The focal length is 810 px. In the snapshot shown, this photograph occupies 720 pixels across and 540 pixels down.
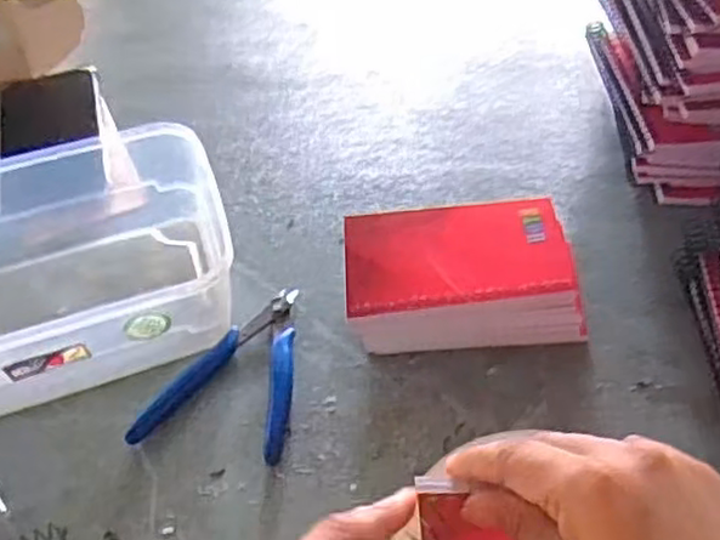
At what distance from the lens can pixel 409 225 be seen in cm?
50.5

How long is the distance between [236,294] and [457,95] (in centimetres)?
26.6

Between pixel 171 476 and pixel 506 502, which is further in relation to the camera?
pixel 171 476

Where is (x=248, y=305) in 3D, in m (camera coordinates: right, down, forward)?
(-0.073, 0.023, 0.547)

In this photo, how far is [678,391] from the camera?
0.455 meters

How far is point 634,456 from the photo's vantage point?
0.815 ft

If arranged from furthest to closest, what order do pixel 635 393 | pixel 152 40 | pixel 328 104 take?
pixel 152 40, pixel 328 104, pixel 635 393

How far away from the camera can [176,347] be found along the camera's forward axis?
507 mm

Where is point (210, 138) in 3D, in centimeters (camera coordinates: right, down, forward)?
(-11.9, -10.6, 67.3)

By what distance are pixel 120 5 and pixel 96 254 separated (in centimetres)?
36.6

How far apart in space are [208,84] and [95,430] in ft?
1.149

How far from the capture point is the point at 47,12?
750 millimetres

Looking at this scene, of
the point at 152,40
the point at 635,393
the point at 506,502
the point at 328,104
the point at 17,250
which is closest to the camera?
the point at 506,502

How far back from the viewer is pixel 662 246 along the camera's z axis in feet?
1.757

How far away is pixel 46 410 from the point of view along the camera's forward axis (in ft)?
1.675

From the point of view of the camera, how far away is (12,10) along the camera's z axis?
2.414 ft

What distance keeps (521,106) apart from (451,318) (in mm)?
248

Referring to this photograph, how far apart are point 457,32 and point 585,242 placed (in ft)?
0.984

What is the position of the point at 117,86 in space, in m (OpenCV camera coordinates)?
(-0.213, -0.162, 0.749)

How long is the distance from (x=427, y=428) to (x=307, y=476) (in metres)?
0.072

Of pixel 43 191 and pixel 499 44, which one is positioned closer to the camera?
pixel 43 191

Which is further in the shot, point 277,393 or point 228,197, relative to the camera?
point 228,197

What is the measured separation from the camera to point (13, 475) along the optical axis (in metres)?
0.480
